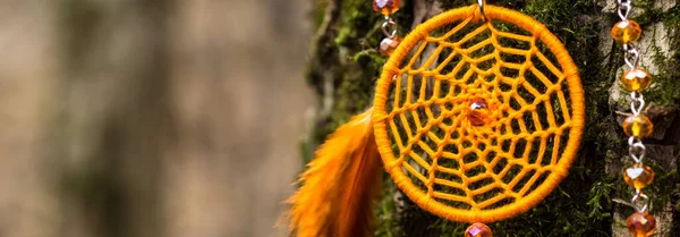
<question>If you stretched a string from the orange yarn wrapped hoop at column 479, row 115 straight to the point at column 532, row 43, how long would it be?</question>
<answer>3 cm</answer>
<question>Is the orange yarn wrapped hoop at column 479, row 115 more distant from the camera than 27 cm?
A: No
B: Yes</question>
<answer>B</answer>
<question>How far is the point at column 588, row 76 located from the point at column 489, row 106?
A: 12 cm
B: 3 cm
C: 23 cm
D: 6 cm</question>
<answer>B</answer>
<question>Can you tell how far the point at column 588, row 76 is from the camera?
A: 76 cm
B: 164 cm
C: 16 cm
D: 35 cm</question>
<answer>D</answer>
